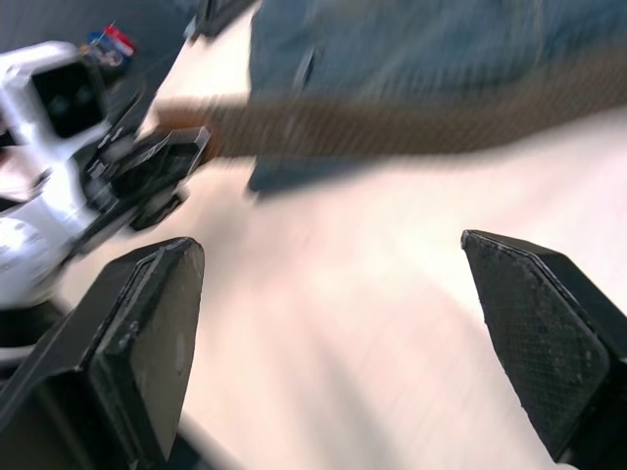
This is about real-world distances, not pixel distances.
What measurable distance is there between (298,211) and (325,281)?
0.064 metres

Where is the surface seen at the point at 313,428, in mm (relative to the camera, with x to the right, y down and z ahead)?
(1, 95, 181)

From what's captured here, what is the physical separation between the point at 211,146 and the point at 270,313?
0.113m

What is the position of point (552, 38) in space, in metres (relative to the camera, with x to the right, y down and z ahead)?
(0.109, -0.086, 0.169)

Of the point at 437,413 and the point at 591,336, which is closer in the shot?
the point at 591,336

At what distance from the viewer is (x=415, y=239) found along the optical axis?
0.187 metres

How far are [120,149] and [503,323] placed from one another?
8.59 inches

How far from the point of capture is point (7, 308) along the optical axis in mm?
260

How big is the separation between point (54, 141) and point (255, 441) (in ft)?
0.658

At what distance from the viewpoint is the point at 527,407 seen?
0.074m

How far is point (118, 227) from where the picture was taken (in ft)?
0.804

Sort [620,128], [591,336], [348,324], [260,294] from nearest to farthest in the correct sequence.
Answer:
[591,336]
[620,128]
[348,324]
[260,294]

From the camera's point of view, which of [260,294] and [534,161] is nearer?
[534,161]

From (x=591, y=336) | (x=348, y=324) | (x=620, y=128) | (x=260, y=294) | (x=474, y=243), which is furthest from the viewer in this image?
(x=260, y=294)

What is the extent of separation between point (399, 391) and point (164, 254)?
12.4 cm

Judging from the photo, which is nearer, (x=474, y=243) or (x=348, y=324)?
(x=474, y=243)

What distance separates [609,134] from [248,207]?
0.240 metres

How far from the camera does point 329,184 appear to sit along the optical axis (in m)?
0.249

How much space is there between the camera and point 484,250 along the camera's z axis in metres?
0.091

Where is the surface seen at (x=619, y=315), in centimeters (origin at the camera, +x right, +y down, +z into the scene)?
(4.9, 1.4, 6.0)

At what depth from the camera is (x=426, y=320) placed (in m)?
0.165

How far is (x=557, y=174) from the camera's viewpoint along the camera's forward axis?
0.150 meters

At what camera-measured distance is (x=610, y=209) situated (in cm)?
13.3
